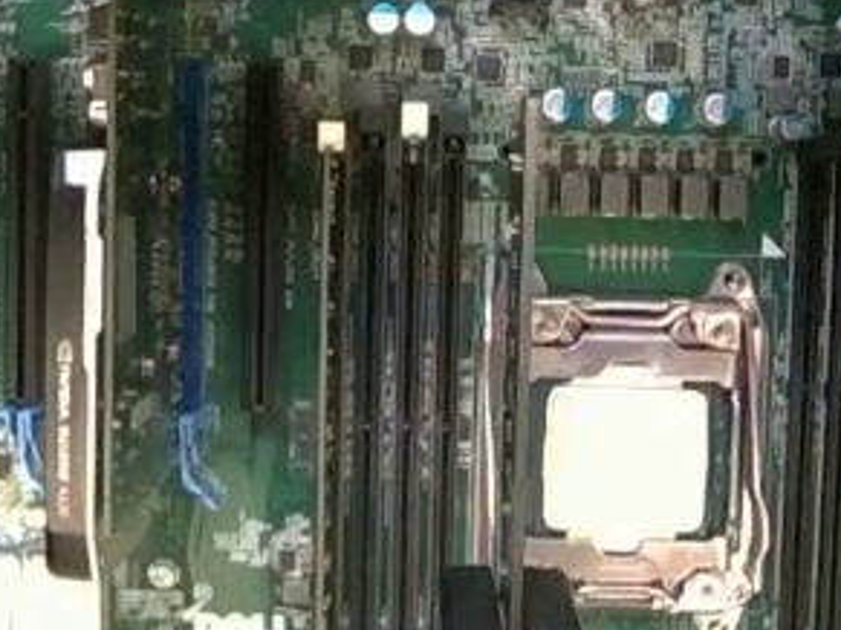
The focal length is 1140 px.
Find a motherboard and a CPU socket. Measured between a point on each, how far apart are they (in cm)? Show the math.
Motherboard: at (235, 267), depth ≈ 30.0 cm
CPU socket: at (645, 385), depth ≈ 29.7 cm
Gap in the image plane ≈ 11.2 cm
Depth gap = 30.0 − 29.7 = 0.3 cm
Straight-line distance = √(gap in the image plane² + depth gap²) = √(11.2² + 0.3²) = 11.2 cm
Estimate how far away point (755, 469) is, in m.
0.299
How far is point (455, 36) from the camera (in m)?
0.297
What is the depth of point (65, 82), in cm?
29.7
